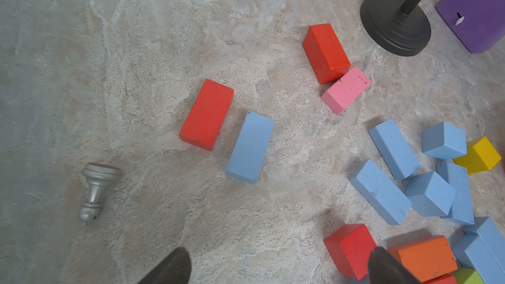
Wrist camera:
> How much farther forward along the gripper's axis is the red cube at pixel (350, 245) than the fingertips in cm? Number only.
5.1
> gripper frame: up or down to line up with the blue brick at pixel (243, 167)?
down
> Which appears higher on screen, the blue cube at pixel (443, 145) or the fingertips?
the blue cube at pixel (443, 145)
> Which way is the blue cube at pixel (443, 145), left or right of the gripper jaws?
right
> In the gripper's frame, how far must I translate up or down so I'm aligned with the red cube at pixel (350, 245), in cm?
down: 6.3
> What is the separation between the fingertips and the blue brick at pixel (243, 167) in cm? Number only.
9.7
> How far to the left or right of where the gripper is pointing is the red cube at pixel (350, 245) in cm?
right: 5.4
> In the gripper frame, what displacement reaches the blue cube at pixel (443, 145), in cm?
right: 17.5, down: 2.9, forward: 13.8
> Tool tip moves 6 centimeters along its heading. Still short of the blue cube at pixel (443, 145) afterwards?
yes
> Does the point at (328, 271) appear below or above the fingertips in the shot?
below
